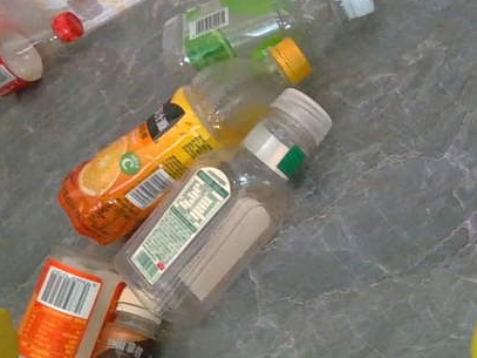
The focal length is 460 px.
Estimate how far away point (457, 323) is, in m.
0.239
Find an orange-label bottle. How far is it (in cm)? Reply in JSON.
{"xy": [114, 189], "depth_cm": 32.1}
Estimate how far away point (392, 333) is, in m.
0.252
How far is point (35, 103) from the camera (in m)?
0.512
